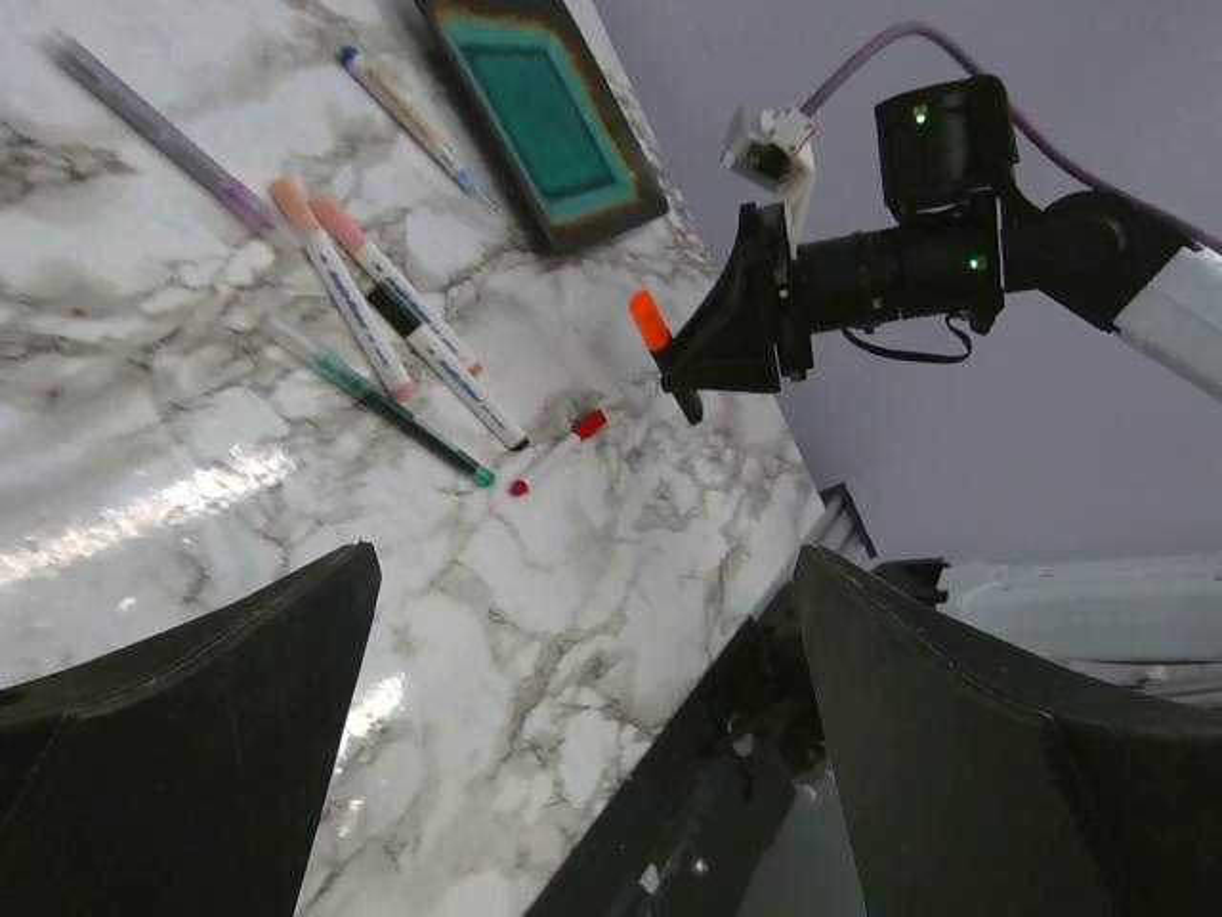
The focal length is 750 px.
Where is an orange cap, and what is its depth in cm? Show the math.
Location: (646, 316)
Opposite edges: (636, 293), (663, 348)
Apparent size = sqrt((663 - 636)**2 + (348 - 293)**2) = 61 px
Real size ~ 4.1 cm
Distance from the camera = focal length * real size / apparent size = 750 * 4.1 / 61 = 50.4 cm
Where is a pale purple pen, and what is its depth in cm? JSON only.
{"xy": [69, 52], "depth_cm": 30.3}
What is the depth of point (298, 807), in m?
0.114
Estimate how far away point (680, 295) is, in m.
0.693
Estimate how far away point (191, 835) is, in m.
0.086
